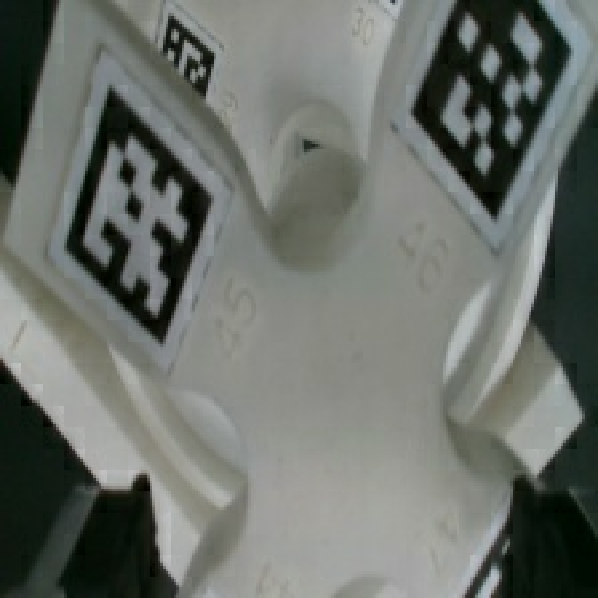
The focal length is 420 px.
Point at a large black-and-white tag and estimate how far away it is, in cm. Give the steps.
Pixel: (142, 217)
Endpoints: (66, 193), (216, 232)
Size in pixels = sqrt((216 - 66)^2 + (232 - 193)^2) = 155 px
Real size ≈ 2.7 cm
Depth = focal length * real size / size in pixels = 420 * 2.7 / 155 = 7.3 cm
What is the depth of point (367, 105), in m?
0.185
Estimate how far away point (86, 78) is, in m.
0.072
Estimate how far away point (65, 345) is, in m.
0.186
